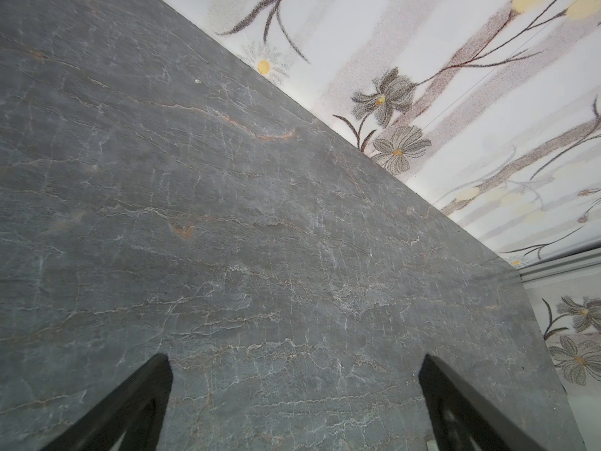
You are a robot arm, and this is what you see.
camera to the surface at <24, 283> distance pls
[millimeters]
149 mm.
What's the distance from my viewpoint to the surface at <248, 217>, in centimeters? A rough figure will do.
26 cm.
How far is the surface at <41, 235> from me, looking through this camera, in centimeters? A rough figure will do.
16 cm.
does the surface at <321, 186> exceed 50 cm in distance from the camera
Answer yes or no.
No.
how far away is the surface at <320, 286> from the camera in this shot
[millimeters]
279 mm.
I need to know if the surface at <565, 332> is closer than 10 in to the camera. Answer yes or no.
No.
